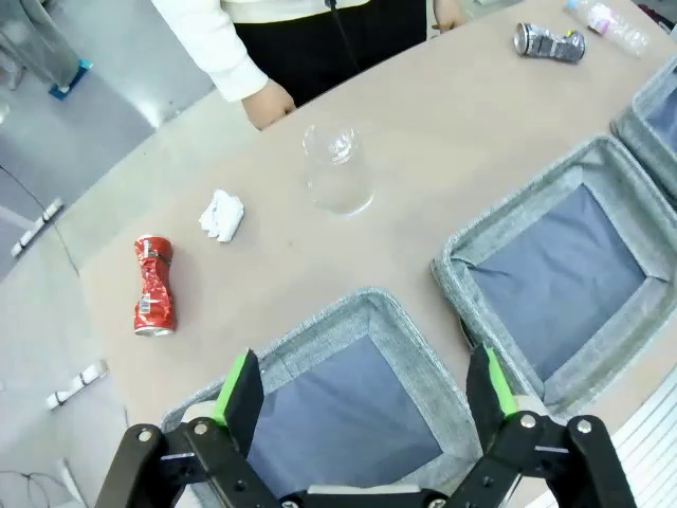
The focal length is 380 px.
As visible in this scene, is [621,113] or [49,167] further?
[49,167]

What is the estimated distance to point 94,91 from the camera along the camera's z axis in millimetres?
1706

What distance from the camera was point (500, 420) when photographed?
0.096m

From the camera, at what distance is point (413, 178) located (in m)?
0.466

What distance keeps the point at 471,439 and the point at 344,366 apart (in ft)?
0.531

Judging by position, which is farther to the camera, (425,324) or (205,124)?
(205,124)

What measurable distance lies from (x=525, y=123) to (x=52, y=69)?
7.283 feet

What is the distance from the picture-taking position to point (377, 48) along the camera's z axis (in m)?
0.594

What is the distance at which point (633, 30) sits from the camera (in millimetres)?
441

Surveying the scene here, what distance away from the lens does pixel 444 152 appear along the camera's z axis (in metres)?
0.469

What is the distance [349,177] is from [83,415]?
174.3 centimetres

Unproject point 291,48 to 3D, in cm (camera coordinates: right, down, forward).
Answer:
(-8.3, -34.6, 55.7)

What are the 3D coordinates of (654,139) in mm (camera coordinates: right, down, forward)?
(412, -159, 365)

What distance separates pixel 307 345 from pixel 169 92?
5.639 feet

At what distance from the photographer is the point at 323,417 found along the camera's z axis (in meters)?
0.404

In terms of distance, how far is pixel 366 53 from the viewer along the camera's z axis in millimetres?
595

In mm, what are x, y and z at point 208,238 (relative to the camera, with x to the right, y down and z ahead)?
(-175, -28, 483)

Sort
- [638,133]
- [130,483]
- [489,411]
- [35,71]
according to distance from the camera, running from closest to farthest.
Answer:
[130,483] < [489,411] < [638,133] < [35,71]

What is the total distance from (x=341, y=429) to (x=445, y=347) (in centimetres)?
14.8

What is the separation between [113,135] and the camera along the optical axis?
1.626 metres

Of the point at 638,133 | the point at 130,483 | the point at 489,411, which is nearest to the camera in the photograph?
the point at 130,483

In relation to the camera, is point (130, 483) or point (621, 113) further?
point (621, 113)

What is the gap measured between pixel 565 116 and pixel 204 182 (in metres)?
0.524
